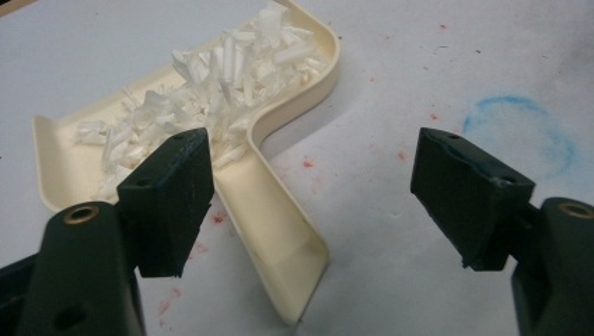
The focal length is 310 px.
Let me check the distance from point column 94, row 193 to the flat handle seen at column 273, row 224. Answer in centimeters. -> I get 10.6 centimeters.
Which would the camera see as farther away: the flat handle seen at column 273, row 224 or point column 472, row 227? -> The flat handle seen at column 273, row 224 lies farther out.
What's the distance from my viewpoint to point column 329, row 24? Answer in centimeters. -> I'd say 20.7 centimeters.
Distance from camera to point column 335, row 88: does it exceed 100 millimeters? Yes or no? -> Yes
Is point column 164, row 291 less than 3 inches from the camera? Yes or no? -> No
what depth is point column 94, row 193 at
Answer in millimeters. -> That's 167 millimeters.
